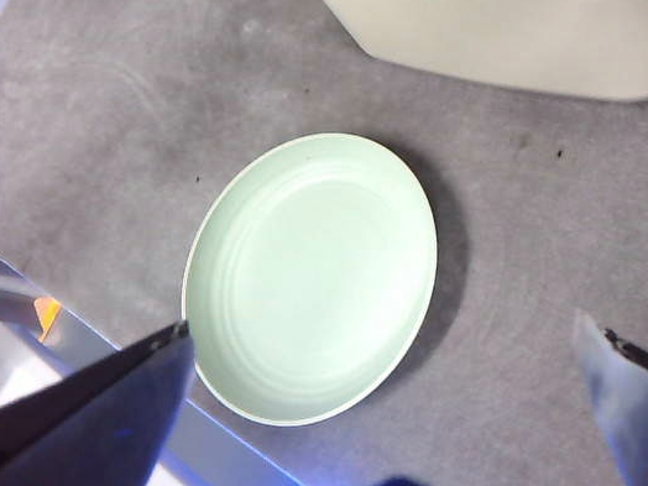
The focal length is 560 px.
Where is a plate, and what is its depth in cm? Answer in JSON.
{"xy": [311, 276], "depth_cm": 39.3}
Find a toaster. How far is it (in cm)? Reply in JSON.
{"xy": [610, 16], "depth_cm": 25.5}
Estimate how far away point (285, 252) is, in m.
0.41
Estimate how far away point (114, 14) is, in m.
0.61
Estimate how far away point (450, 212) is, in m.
0.36
